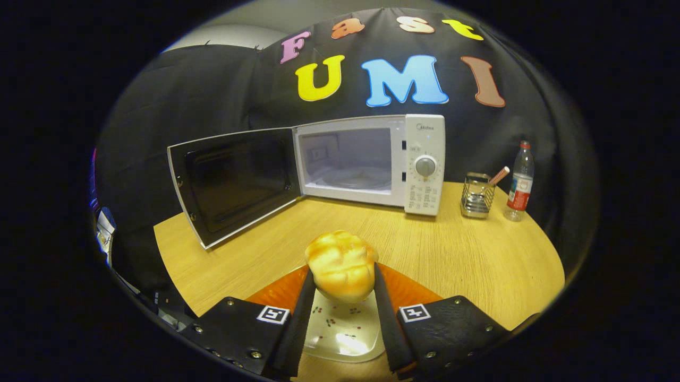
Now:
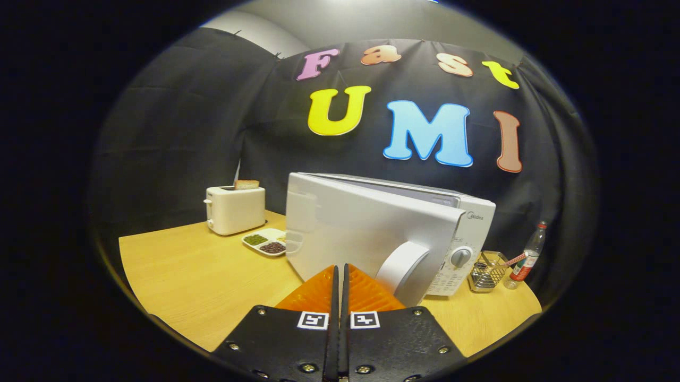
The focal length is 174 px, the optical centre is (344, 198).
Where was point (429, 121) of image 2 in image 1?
[400, 71]
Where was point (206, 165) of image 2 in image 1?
hidden
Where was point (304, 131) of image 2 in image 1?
[297, 102]
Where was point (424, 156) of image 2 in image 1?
[402, 99]
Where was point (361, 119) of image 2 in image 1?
[342, 81]
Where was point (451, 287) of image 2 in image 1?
[431, 203]
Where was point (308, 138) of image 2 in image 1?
[303, 107]
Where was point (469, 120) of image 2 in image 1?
[438, 66]
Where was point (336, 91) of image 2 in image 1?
[315, 64]
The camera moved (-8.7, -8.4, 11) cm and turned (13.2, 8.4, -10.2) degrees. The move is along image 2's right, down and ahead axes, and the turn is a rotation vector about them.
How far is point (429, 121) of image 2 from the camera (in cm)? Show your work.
Match in image 1: (400, 71)
Lens distortion: too large to triangulate
Depth ≈ 54.9 cm
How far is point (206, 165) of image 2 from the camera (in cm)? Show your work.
Match in image 1: hidden, so can't triangulate
Depth ≈ 71.6 cm
